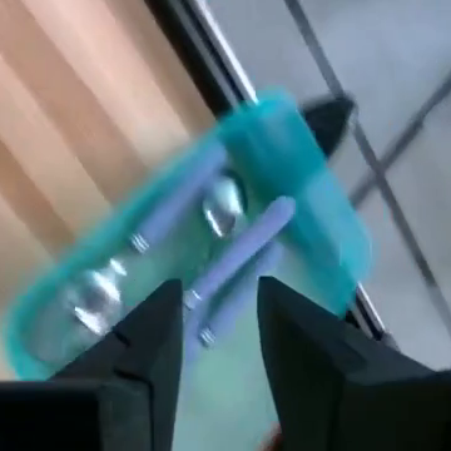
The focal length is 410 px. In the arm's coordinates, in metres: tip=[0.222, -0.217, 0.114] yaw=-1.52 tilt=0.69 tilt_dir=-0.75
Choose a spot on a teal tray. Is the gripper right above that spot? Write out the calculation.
Teal tray: pixel (301, 163)
Going straight down, the gripper lands at: (81, 280)
Gap right in the image ≈ 0.109 m
Gap up in the image ≈ 0.067 m
Image right, in the arm's axes = (cos(yaw), sin(yaw)) = (cos(-1.52), sin(-1.52)) = (0.051, -0.999)
Image up, in the arm's axes = (-sin(yaw), cos(yaw)) = (0.999, 0.051)
Move = gap right × image right + gap up × image up = 0.109 × (0.051, -0.999) + 0.067 × (0.999, 0.051) = (0.072, -0.105) m
Goal = tip + move = (0.222, -0.217) + (0.072, -0.105) = (0.294, -0.322) m
Length of the move = √(0.072² + (-0.105)²) = 0.127 m
Lined up (within 0.02 m)? 0.127 ≥ 0.02, so no
